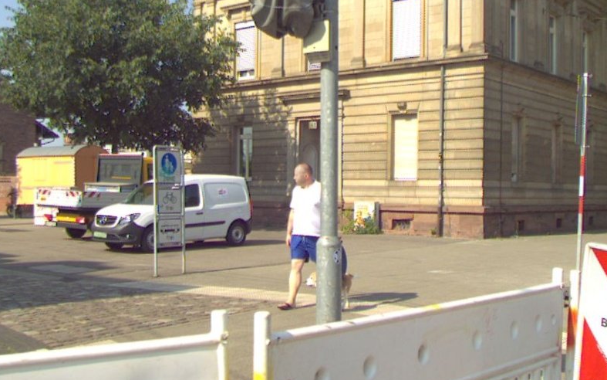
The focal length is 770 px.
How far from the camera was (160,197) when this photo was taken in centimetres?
1365

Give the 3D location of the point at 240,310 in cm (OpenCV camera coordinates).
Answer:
(-72, 132, 869)

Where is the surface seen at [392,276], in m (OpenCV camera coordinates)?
(1.44, 1.33, 12.46)

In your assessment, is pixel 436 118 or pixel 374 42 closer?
pixel 436 118

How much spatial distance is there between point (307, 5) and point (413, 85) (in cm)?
2086

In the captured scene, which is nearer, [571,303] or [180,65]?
[571,303]

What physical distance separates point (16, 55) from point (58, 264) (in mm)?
10446

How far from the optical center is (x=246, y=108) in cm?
2951

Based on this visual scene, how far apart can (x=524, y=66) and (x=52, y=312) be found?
2035 cm

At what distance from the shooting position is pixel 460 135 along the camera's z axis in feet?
78.4

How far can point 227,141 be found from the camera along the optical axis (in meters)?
30.1

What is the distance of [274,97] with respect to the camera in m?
28.6

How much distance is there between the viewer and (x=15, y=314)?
8.43 m

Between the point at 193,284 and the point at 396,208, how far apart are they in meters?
14.6

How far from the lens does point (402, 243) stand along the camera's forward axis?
20042mm

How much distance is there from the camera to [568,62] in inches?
1139

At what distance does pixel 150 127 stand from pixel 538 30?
538 inches

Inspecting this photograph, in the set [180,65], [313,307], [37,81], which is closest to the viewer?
[313,307]

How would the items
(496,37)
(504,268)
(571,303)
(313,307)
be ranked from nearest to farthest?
(313,307), (571,303), (504,268), (496,37)

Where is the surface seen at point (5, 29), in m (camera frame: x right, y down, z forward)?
(-9.23, -4.76, 23.31)

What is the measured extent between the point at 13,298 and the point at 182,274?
11.5ft

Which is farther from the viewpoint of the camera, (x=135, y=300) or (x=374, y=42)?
(x=374, y=42)

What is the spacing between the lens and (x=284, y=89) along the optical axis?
93.0ft
